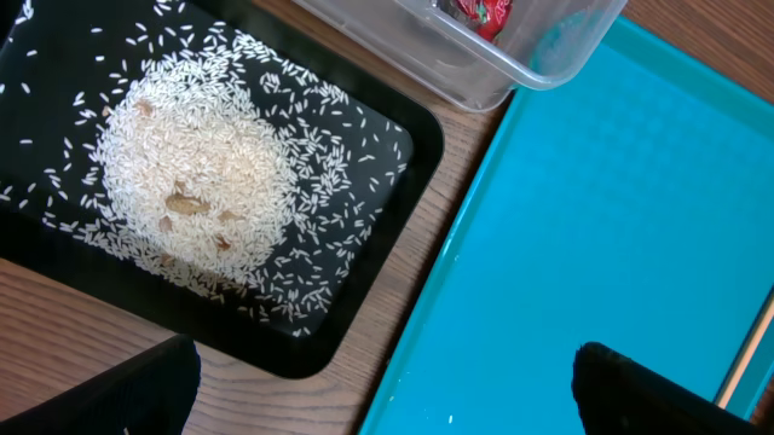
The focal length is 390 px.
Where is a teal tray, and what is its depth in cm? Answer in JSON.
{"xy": [608, 249], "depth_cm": 30.1}
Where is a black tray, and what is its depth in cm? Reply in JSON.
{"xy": [36, 247], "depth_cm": 23.6}
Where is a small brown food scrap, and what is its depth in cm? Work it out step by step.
Position in the image: (184, 204)
Opposite edges: (166, 200), (207, 210)
Size in pixels = sqrt((207 - 166)^2 + (210 - 200)^2) = 42 px
Real size: about 2.6 cm
Distance = focal length * real size / size in pixels = 390 * 2.6 / 42 = 24.1 cm
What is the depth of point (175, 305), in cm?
25.4
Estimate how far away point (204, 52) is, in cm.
24.4
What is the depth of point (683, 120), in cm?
29.5
